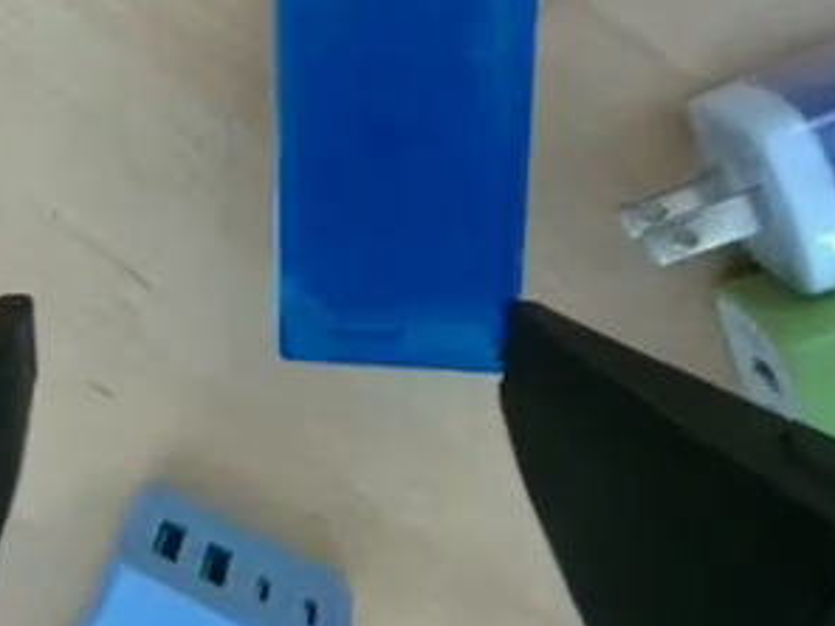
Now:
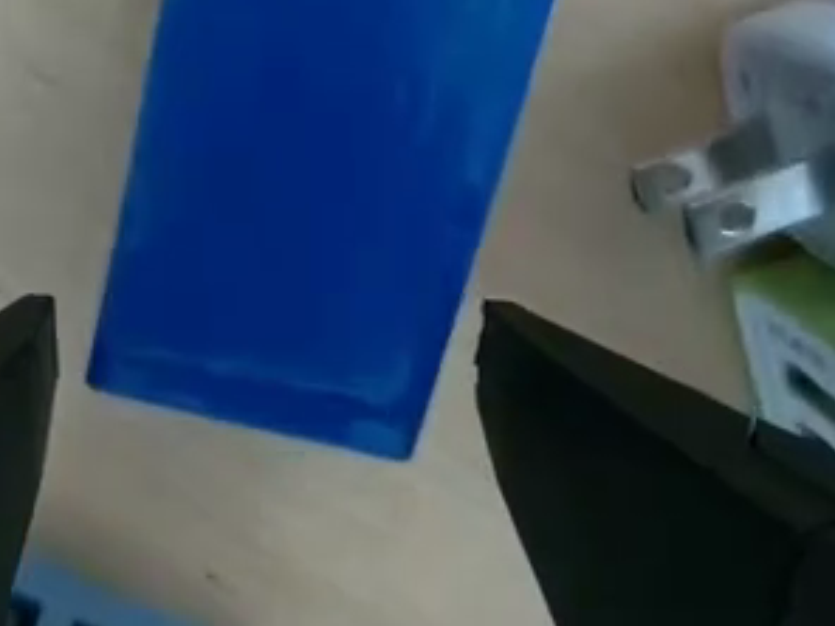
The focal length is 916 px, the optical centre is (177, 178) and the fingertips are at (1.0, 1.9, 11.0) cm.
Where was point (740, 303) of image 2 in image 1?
[720, 308]
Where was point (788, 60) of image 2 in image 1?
[718, 124]
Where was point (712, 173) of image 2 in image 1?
[681, 206]
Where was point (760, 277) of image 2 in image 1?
[733, 288]
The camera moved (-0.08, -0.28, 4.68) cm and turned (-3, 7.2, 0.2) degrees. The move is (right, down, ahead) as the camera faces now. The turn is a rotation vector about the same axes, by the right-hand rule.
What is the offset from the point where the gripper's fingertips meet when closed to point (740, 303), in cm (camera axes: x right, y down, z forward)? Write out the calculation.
Same point in image 1: (720, 308)
Lens distortion: small
With the camera's turn undone = (720, 308) rotated by (3, -7.2, -0.2) degrees = (572, 251)
Disparity in x = 572 - 740 = -168 px
Pixels from centre = 572 - 177 = 395 px
Depth = (focal length * move right - pixels from centre * move ahead) / disparity = (916 * (-0.08) - 395 * 4.68) / (-168) = (-73.28 - 1848.6) / (-168) = -1921.88 / (-168) = 11.4 cm
Right of the camera = (x - centre x) * depth / focal length = (740 - 177) * 11.4 / 916 = 7.0 cm
Down from the camera = (y - centre y) * depth / focal length = (303 - 178) * 11.4 / 916 = 1.6 cm
Offset = (right, down, depth) - fingertips = (7.0, 1.6, 11.4) - (1.0, 1.9, 11.0) = (6.0, -0.3, 0.4) cm
Between the fingers? no
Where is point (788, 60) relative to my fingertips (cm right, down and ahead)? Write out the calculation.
Same point in image 1: (718, 124)
Lens distortion: small
With the camera's turn undone = (718, 124) rotated by (3, -7.2, -0.2) degrees = (574, 79)
Disparity in x = 574 - 788 = -214 px
Pixels from centre = 574 - 177 = 397 px
Depth = (focal length * move right - pixels from centre * move ahead) / disparity = (916 * (-0.08) - 397 * 4.68) / (-214) = (-73.28 - 1857.96) / (-214) = -1931.24 / (-214) = 9.0 cm
Right of the camera = (x - centre x) * depth / focal length = (788 - 177) * 9.0 / 916 = 6.0 cm
Down from the camera = (y - centre y) * depth / focal length = (60 - 178) * 9.0 / 916 = -1.2 cm
Offset = (right, down, depth) - fingertips = (6.0, -1.2, 9.0) - (1.0, 1.9, 11.0) = (5.0, -3.1, -2.0) cm
Between the fingers? no
